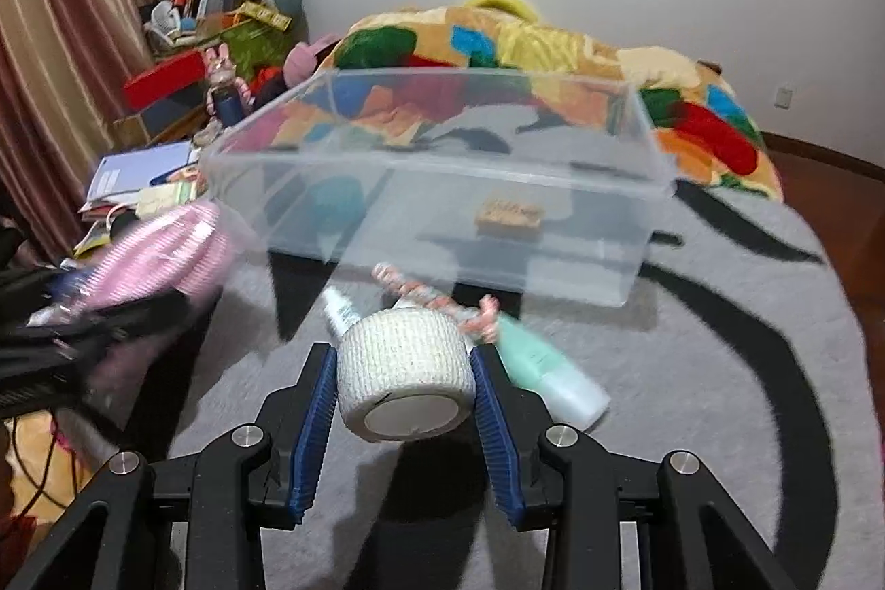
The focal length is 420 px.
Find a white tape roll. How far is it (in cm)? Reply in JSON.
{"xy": [405, 377], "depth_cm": 9.6}
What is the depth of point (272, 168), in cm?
22.0
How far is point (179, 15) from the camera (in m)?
1.58
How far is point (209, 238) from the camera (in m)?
0.18
